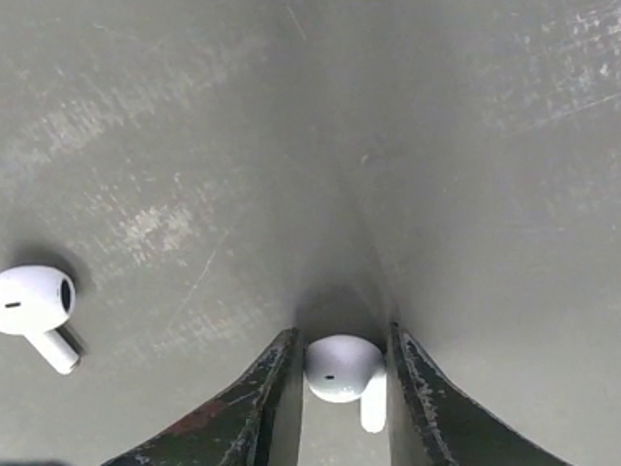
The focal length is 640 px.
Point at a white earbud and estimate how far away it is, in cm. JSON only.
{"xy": [30, 298], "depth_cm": 13.6}
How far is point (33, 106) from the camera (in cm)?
12.5
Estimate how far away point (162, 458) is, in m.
0.076
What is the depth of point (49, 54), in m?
0.119
